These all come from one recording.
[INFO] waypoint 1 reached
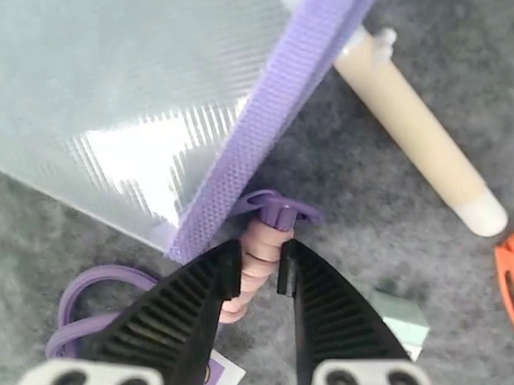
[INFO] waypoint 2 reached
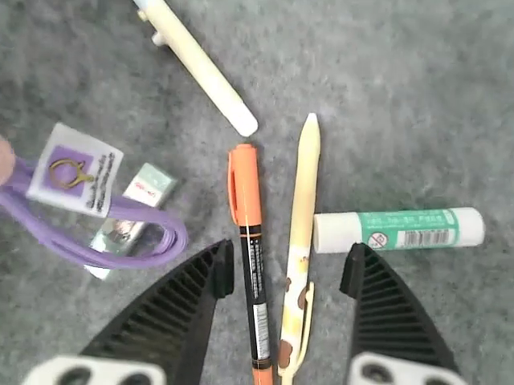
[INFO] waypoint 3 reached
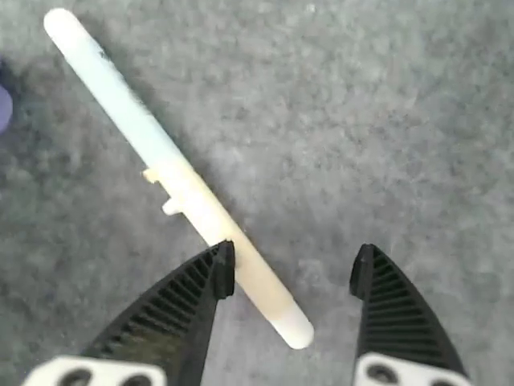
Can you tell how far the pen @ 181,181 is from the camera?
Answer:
Close to 125 mm.
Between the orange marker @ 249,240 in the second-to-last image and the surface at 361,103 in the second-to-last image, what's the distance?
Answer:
I'd say 94 mm.
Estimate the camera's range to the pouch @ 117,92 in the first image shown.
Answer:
That's 120 mm.
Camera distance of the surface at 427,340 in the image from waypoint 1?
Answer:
The camera is 135 mm from the surface at 427,340 in the image from waypoint 1.
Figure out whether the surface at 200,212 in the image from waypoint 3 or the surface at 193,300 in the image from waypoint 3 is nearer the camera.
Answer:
The surface at 193,300 in the image from waypoint 3.
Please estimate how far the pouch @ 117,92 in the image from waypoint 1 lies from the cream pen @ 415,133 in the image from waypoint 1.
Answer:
That's roughly 92 mm.
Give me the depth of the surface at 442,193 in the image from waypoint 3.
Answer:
Its depth is about 131 mm.
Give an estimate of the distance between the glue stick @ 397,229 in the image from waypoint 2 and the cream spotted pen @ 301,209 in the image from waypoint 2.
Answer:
48 mm or so.
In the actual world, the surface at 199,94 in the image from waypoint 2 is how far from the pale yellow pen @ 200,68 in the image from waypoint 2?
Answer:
Roughly 14 mm in a straight line.
